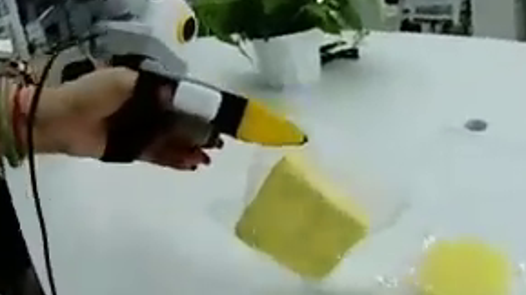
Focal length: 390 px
Q: Who's closer to the camera, the potted plant seen at (x=281, y=8) or the round block seen at (x=463, y=281)?
A: The round block.
Q: What distance is the square block seen at (x=299, y=215) from the camera at? Roughly is fine.
A: Roughly 12 inches.
Q: Teleop here, how wide is the square block seen at (x=299, y=215) so I can set the jaws? Roughly is fine.
A: Roughly 3 inches.
